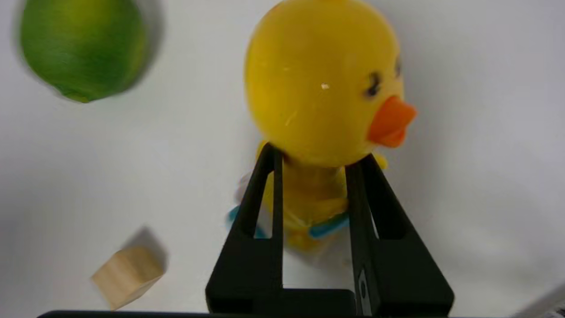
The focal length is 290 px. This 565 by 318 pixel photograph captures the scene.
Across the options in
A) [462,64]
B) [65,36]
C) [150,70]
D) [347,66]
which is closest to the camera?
[347,66]

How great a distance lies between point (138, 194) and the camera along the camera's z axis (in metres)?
0.206

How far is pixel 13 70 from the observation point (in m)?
0.236

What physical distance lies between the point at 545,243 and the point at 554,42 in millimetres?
128

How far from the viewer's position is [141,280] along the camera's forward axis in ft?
0.587

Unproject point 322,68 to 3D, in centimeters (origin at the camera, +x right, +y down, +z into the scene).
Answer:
(1.1, -2.6, 8.3)

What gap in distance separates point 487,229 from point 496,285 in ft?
0.107

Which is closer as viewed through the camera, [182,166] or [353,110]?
[353,110]

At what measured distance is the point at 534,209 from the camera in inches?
6.82

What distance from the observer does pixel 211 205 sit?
19.9cm

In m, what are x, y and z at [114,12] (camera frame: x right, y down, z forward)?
(-0.106, -0.092, 0.184)

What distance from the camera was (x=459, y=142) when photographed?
184mm

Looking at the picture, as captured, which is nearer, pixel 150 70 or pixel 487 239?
pixel 487 239

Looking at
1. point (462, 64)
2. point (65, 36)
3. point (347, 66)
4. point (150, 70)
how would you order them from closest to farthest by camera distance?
1. point (347, 66)
2. point (65, 36)
3. point (462, 64)
4. point (150, 70)

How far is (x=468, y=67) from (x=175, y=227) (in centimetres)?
22.3

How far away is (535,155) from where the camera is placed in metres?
0.177

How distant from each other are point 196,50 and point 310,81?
0.163 m

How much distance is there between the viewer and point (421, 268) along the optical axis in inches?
2.71

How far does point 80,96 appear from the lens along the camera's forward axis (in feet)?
0.630

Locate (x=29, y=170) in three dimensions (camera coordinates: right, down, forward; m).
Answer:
(-0.190, 0.009, 0.220)

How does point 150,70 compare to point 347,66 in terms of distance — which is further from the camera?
point 150,70

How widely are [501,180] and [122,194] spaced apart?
9.90 inches

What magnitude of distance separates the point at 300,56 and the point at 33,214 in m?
0.238
